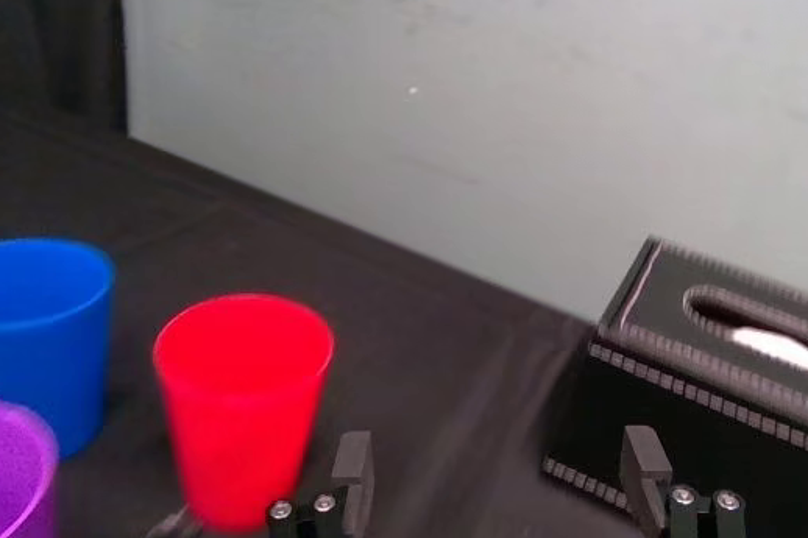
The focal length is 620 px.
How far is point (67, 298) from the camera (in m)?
0.274
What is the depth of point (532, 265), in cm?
79.0
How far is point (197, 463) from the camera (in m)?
0.230
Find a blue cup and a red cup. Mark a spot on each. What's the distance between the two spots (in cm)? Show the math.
Blue cup: at (27, 337), depth ≈ 22.0 cm
Red cup: at (240, 403), depth ≈ 20.6 cm
Gap across the image ≈ 8.5 cm
Depth gap = 22.0 - 20.6 = 1.4 cm
Straight-line distance = sqrt(gap across the image^2 + depth gap^2) = sqrt(8.5^2 + 1.4^2) = 8.6 cm
